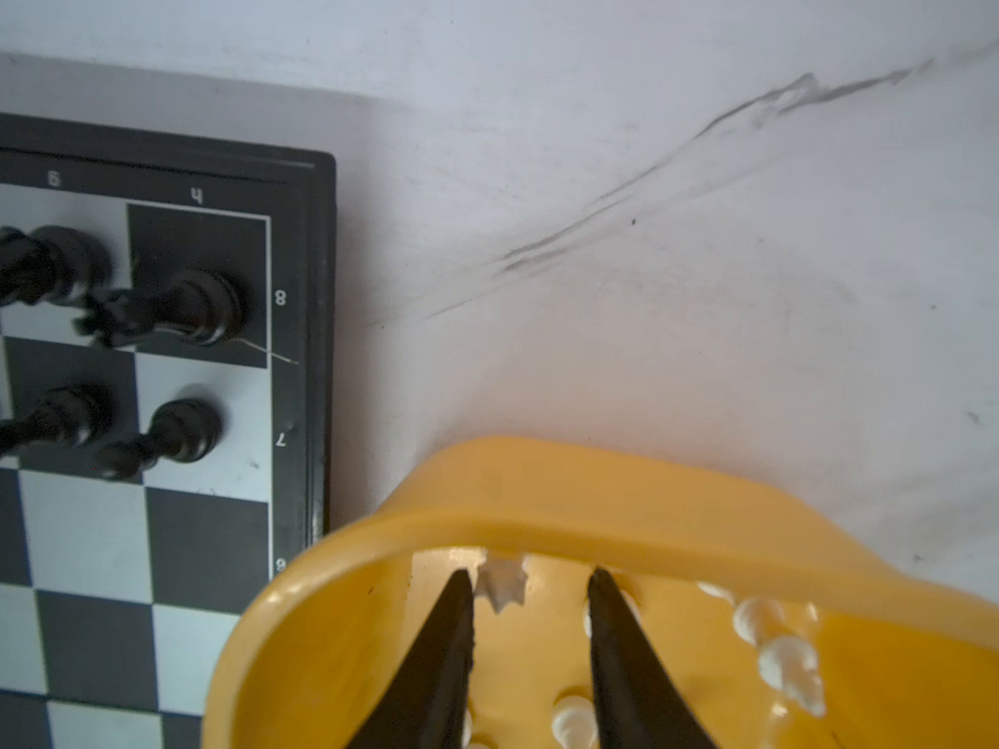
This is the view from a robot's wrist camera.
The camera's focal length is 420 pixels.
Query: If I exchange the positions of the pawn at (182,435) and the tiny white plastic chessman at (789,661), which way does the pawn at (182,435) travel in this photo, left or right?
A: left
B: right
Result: B: right
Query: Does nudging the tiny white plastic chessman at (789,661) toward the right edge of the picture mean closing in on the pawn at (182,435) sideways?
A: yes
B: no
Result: B: no
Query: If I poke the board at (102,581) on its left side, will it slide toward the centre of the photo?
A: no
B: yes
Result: B: yes
